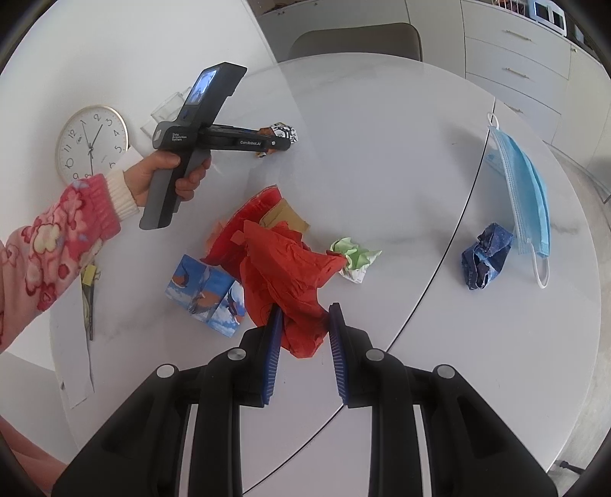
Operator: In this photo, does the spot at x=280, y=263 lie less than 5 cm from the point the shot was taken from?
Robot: No.
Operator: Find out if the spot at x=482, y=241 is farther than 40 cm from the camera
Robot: No.
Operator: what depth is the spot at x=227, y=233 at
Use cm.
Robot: 20.6
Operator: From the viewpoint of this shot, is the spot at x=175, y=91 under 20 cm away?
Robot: No.
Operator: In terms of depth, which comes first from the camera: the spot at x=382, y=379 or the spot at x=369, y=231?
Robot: spot at x=382, y=379
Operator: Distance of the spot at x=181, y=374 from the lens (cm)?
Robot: 6.5
